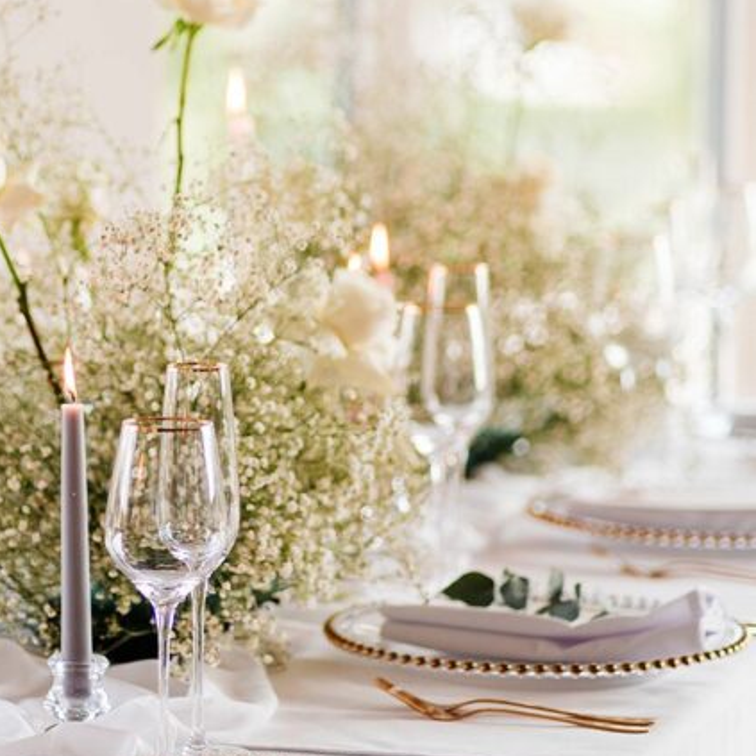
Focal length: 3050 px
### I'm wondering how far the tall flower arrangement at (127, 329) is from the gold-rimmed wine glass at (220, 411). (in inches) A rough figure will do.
13 inches

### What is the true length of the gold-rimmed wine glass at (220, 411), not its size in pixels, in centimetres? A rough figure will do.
28 centimetres

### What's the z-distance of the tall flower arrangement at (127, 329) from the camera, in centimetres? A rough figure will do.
245 centimetres

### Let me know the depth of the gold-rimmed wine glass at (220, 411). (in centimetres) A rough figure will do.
213 centimetres

